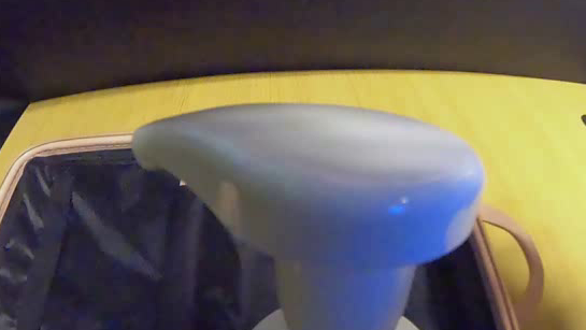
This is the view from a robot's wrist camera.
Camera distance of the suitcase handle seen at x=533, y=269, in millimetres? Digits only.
275

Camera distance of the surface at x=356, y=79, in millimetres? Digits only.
466

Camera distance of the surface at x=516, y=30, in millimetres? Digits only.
394

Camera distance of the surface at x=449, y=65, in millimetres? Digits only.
468

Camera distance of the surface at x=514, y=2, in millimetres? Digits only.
346

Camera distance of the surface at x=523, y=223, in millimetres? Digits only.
318

